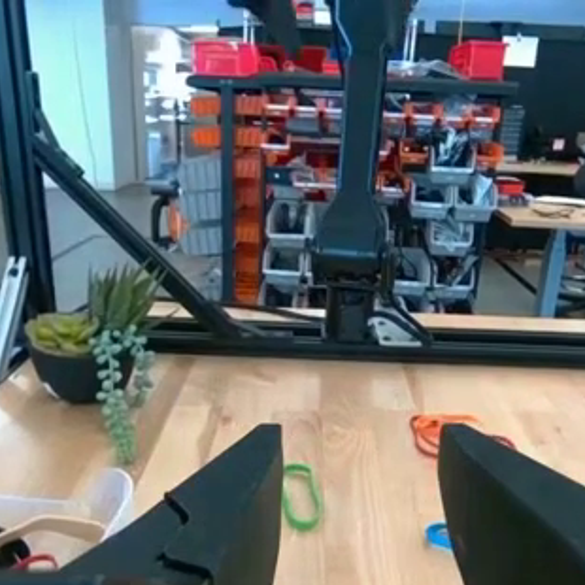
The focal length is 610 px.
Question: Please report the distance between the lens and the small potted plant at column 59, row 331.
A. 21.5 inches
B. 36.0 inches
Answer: A. 21.5 inches

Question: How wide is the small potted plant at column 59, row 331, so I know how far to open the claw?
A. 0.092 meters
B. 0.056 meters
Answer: B. 0.056 meters

